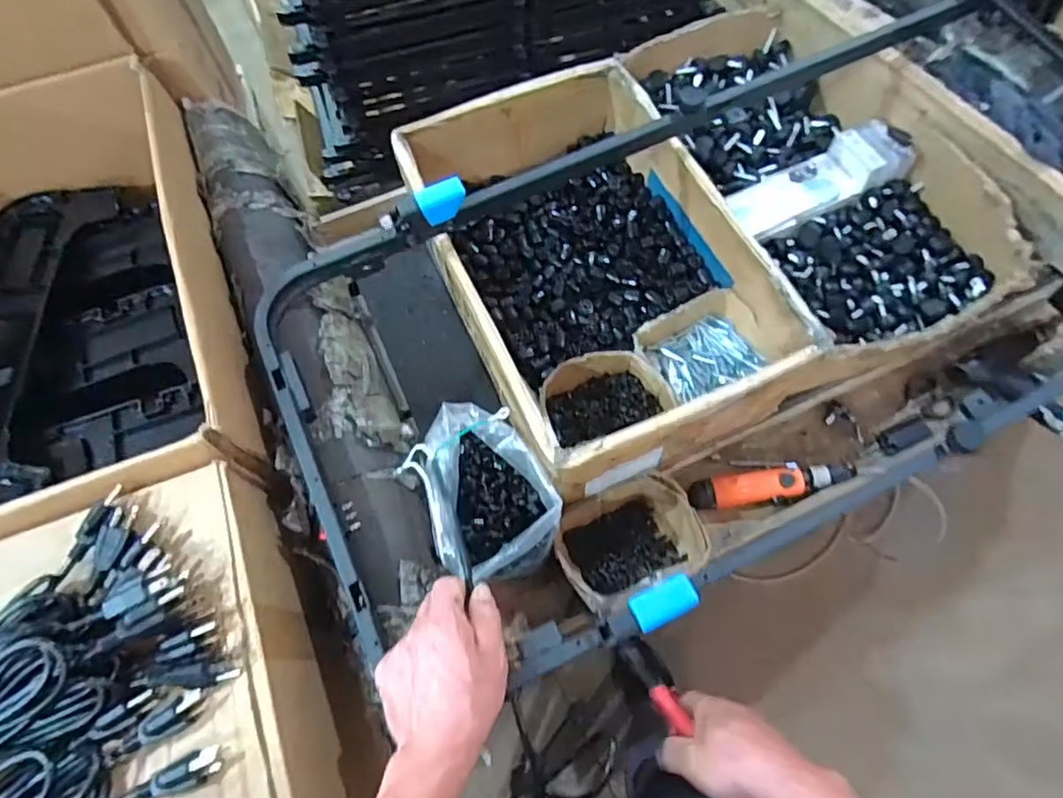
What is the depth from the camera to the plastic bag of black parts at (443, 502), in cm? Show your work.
Edge pixels: (441, 405), (540, 563)
Actual size across the line of sight ~ 20.5 cm
Size in pixels = sqrt((540 - 441)**2 + (563 - 405)**2) = 186 px
Focal length ~ 610 px
Depth = focal length * actual size / size in pixels = 610 * 20.5 / 186 = 67.2 cm
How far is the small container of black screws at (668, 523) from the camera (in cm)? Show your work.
Edge pixels: (562, 569), (696, 512)
Actual size across the line of sight ~ 17.7 cm
Size in pixels = sqrt((696 - 562)**2 + (569 - 512)**2) = 146 px
Depth = focal length * actual size / size in pixels = 610 * 17.7 / 146 = 74.0 cm
